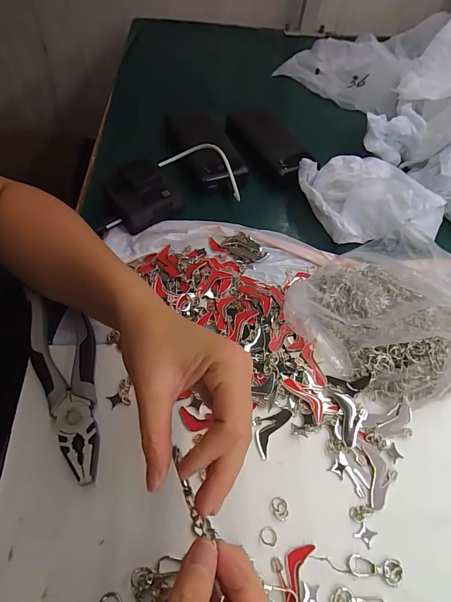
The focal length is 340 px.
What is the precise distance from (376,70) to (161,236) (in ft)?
1.658

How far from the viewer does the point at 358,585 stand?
23.6 cm

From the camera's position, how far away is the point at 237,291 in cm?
36.7

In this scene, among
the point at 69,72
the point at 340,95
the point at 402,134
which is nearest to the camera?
the point at 402,134

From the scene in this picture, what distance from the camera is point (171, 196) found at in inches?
16.06

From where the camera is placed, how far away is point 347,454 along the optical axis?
0.928 ft

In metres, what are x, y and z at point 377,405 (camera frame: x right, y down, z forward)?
(0.143, 0.099, 0.312)

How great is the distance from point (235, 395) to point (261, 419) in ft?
0.405

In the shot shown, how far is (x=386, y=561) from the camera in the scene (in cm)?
24.5

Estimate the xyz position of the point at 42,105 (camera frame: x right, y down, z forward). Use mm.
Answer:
(-535, -566, 999)

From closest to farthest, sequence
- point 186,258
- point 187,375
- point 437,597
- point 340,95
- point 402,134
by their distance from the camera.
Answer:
point 187,375
point 437,597
point 186,258
point 402,134
point 340,95

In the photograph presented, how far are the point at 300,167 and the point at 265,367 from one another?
27.5cm

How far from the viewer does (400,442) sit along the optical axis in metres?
0.293

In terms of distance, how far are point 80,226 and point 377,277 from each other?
296 millimetres

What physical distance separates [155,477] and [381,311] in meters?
0.260

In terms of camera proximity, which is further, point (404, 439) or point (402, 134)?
point (402, 134)

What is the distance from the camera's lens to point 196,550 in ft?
0.556

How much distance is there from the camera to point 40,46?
2.871ft

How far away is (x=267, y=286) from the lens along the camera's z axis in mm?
375

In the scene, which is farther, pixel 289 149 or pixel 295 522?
pixel 289 149

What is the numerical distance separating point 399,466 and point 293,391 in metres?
0.107

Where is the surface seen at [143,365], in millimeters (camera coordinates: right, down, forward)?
(-50, 39, 200)

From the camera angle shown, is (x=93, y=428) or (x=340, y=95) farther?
(x=340, y=95)
